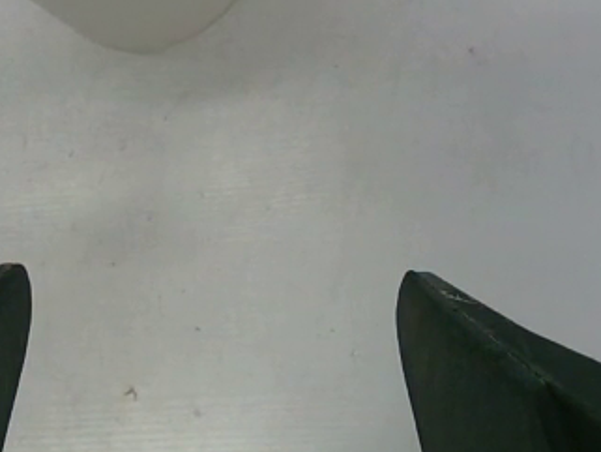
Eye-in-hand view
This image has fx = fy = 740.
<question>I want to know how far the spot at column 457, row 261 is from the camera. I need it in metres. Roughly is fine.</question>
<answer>Approximately 0.48 metres.</answer>
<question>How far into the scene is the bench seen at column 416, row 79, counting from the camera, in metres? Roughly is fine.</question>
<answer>0.49 metres, roughly.</answer>
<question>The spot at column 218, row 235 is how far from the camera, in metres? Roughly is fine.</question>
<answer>Roughly 0.49 metres from the viewpoint.</answer>
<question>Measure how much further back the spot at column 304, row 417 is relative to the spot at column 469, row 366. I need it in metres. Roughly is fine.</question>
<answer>Around 0.37 metres deeper.</answer>
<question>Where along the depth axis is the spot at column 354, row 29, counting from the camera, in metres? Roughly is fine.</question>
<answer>The depth is 0.49 metres.</answer>
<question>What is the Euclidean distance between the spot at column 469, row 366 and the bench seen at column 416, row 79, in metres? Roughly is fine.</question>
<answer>About 0.40 metres, straight-line.</answer>
